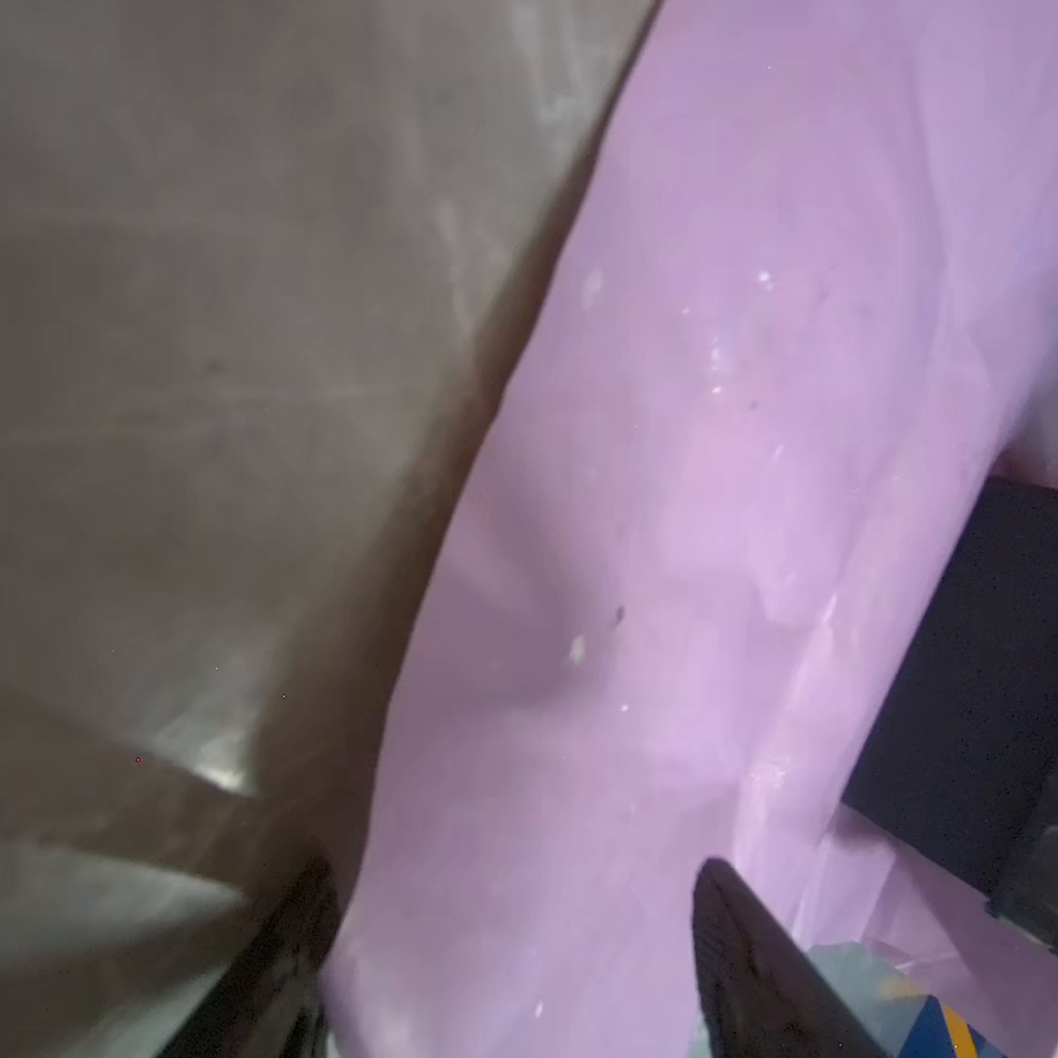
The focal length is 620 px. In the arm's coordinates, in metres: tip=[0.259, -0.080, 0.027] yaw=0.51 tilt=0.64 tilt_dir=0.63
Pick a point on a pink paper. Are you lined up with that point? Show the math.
Pink paper: pixel (809, 332)
Going straight down, the gripper lands at: (461, 836)
Offset right in the image ≈ 0.078 m
Offset up in the image ≈ 0.072 m
Image right, in the arm's axes = (cos(yaw), sin(yaw)) = (cos(0.51), sin(0.51)) = (0.873, 0.488)
Image up, in the arm's axes = (-sin(yaw), cos(yaw)) = (-0.488, 0.873)
Move = offset right · image right + offset up · image up = 0.078 · (0.873, 0.488) + 0.072 · (-0.488, 0.873) = (0.033, 0.101) m
New position = tip + move = (0.259, -0.080) + (0.033, 0.101) = (0.292, 0.021) m
Distance to move = √(0.033² + 0.101²) = 0.106 m
Lined up (within 0.02 m)? 0.106 ≥ 0.02, so no
